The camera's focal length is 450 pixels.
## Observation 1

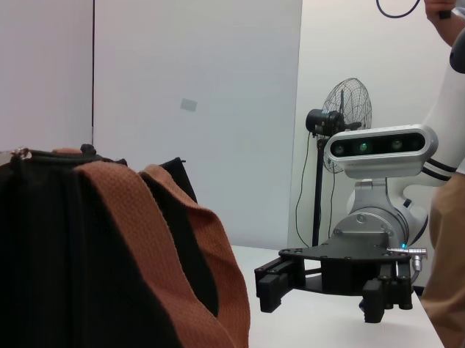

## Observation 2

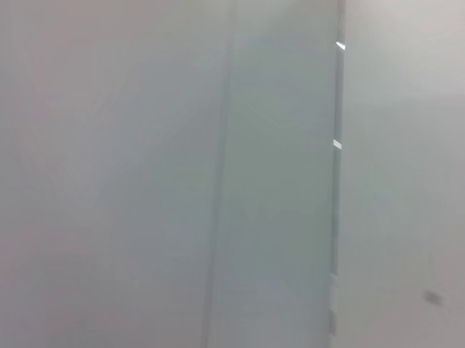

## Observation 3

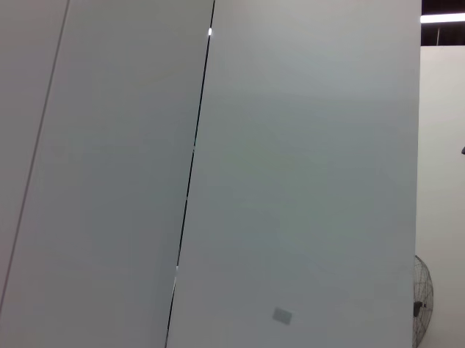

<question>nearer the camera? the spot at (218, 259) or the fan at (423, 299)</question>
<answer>Weighing the spot at (218, 259) against the fan at (423, 299) for camera distance, the nearer is the spot at (218, 259).</answer>
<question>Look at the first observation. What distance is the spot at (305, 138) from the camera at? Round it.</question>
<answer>Looking through the camera, the spot at (305, 138) is about 109 inches away.</answer>
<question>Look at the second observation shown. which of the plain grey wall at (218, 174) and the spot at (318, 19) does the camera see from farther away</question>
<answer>Of the pair the plain grey wall at (218, 174) and the spot at (318, 19), the one farther out is the spot at (318, 19).</answer>
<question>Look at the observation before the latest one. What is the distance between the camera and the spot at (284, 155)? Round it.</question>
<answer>Measured from the camera, the spot at (284, 155) is 33 inches away.</answer>
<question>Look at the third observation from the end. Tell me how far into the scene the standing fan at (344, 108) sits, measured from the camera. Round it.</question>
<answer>The camera is separated from the standing fan at (344, 108) by 105 inches.</answer>
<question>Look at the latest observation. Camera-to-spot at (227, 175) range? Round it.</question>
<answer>The camera depth at the spot at (227, 175) is 33 inches.</answer>
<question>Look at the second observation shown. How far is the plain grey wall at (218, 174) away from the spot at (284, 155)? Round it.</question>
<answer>Between the plain grey wall at (218, 174) and the spot at (284, 155), the distance is 8 inches.</answer>
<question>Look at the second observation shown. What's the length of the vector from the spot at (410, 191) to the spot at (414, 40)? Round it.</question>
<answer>In the real scene, the spot at (410, 191) and the spot at (414, 40) are separated by 13 inches, point to point.</answer>
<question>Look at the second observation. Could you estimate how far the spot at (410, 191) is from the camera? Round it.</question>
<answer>Relative to the camera, the spot at (410, 191) sits at a depth of 36 inches.</answer>
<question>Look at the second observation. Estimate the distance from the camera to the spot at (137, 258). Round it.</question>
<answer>Along the camera's viewing axis, the spot at (137, 258) is 22 inches out.</answer>
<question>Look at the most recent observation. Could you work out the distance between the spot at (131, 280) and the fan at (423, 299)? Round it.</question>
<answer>The distance separating the spot at (131, 280) and the fan at (423, 299) is roughly 87 inches.</answer>
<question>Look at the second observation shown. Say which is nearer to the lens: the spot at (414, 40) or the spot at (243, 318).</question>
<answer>Between the spot at (414, 40) and the spot at (243, 318), the one that comes first in depth is the spot at (243, 318).</answer>
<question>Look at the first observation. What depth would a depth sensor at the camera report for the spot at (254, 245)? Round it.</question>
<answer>The spot at (254, 245) sits 34 inches from the camera.</answer>
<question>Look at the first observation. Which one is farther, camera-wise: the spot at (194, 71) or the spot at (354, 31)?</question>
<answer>Of the pair the spot at (194, 71) and the spot at (354, 31), the one farther out is the spot at (354, 31).</answer>
